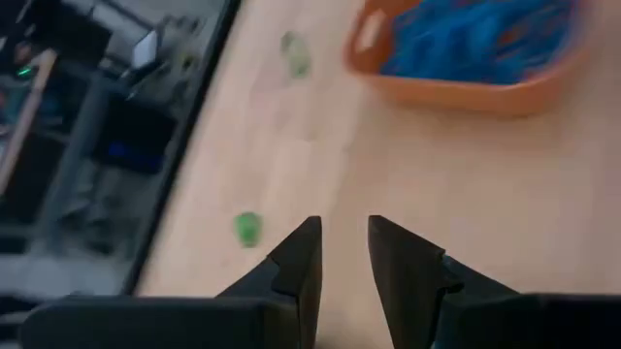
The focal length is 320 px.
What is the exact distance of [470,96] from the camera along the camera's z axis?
0.20 meters

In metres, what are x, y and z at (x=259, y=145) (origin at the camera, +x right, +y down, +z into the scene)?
(-0.066, -0.039, 0.389)

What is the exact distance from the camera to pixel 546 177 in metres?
0.20

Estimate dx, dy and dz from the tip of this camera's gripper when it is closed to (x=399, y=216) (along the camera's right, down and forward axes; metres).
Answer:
(0.060, 0.013, 0.148)

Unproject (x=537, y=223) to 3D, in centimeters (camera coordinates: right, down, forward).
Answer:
(14.5, 3.0, 20.1)

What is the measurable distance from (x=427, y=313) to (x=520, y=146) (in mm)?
203

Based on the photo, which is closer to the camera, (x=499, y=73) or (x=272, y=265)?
(x=272, y=265)

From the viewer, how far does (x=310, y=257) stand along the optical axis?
0.240 ft

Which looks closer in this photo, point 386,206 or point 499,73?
point 499,73

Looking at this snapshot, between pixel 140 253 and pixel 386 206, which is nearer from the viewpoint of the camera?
pixel 386 206

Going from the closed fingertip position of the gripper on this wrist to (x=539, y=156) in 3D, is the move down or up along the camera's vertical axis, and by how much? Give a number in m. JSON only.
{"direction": "up", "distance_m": 0.033}

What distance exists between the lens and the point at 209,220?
1.335ft

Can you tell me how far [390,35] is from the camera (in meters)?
0.29

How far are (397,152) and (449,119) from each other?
0.163 ft

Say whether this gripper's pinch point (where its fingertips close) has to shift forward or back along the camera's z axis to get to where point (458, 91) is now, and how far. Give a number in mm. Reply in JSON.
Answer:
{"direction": "forward", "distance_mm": 93}

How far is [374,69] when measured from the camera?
0.951ft

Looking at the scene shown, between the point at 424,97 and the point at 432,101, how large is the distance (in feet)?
0.04

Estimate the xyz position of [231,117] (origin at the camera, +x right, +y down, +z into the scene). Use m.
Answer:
(-0.115, -0.084, 0.444)

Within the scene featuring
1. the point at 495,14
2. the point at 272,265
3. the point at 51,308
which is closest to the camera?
the point at 51,308

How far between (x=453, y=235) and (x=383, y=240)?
0.540 ft

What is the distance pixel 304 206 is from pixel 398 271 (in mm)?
242

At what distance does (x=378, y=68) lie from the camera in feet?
0.96

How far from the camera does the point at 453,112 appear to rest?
25.4 cm

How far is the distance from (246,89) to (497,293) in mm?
429

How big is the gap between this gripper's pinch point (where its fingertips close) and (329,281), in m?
0.18

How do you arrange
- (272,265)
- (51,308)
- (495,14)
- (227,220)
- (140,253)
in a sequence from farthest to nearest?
(140,253)
(227,220)
(495,14)
(272,265)
(51,308)

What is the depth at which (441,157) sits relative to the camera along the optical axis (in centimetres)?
25.0
